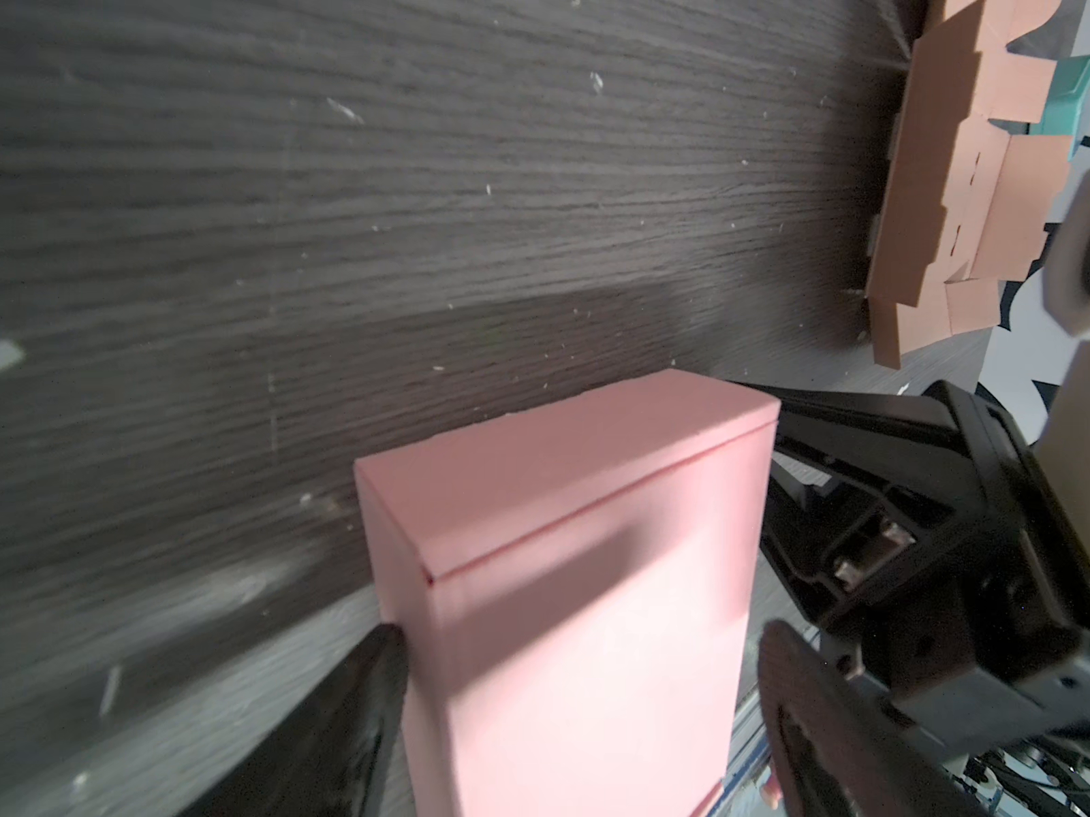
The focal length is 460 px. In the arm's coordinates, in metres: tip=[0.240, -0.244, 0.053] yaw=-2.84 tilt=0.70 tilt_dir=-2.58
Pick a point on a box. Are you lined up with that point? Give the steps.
Box: at (580, 566)
Going straight down, the gripper lands at: (567, 648)
Gap right in the picture ≈ 0.003 m
Gap up in the picture ≈ 0.018 m
Picture right, in the arm's axes = (cos(yaw), sin(yaw)) = (cos(-2.84), sin(-2.84)) = (-0.955, -0.297)
Picture up, in the arm's axes = (-sin(yaw), cos(yaw)) = (0.297, -0.955)
Move = gap right × picture right + gap up × picture up = 0.003 × (-0.955, -0.297) + 0.018 × (0.297, -0.955) = (0.002, -0.018) m
Target = tip + move = (0.240, -0.244) + (0.002, -0.018) = (0.242, -0.262) m
Length of the move = √(0.002² + (-0.018)²) = 0.018 m
Lined up (within 0.02 m)? 0.018 < 0.02, so yes
